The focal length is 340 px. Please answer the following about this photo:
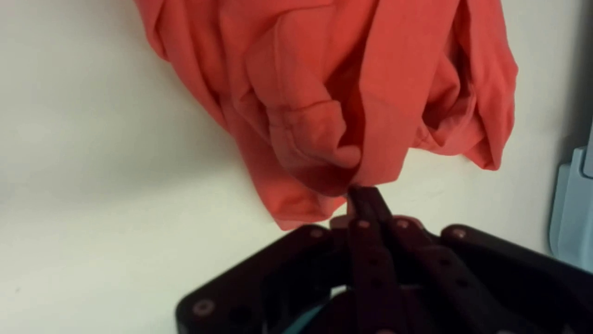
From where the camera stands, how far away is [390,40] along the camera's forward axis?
0.607 ft

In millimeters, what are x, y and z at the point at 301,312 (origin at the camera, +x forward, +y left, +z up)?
(115, -1, -49)

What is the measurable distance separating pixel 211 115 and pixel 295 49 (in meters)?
0.069

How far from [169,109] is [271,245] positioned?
0.128 metres

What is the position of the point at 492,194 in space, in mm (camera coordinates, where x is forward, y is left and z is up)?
(323, -185, -25)

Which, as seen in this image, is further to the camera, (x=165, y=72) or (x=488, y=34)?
(x=488, y=34)

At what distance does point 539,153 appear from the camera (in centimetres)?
33.1

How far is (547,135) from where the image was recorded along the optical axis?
328 mm

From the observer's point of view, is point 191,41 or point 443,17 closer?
point 191,41

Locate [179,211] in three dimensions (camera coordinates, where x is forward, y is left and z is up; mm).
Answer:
(222, 78, -28)

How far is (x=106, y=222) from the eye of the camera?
0.209m

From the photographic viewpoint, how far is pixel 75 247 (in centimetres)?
20.7

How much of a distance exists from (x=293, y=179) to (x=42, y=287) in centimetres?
16.6

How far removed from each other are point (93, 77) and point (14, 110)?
0.042 meters

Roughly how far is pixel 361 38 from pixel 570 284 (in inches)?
5.70

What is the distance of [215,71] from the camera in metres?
0.181

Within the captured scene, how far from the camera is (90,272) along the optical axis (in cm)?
21.4

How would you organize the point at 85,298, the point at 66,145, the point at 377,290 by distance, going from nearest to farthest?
the point at 377,290 < the point at 66,145 < the point at 85,298

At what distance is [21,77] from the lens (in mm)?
175

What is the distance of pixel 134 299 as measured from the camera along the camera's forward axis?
0.228 meters

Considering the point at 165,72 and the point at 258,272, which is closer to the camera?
the point at 258,272

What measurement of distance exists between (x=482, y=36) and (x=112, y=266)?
0.933 feet

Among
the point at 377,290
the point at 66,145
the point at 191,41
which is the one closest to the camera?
the point at 377,290
